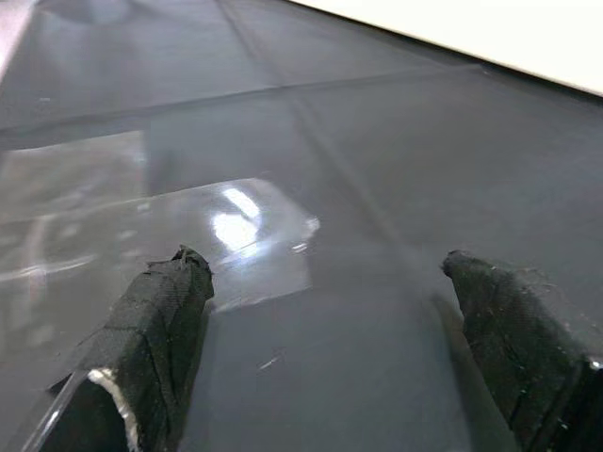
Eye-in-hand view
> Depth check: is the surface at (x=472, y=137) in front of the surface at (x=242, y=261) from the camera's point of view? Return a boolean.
False
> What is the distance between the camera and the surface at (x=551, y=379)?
About 64 mm.
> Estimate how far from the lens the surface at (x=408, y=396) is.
About 102 mm.
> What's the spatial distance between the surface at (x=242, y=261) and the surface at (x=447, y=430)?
About 82 mm.
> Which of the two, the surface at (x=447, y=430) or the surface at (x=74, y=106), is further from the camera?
The surface at (x=74, y=106).
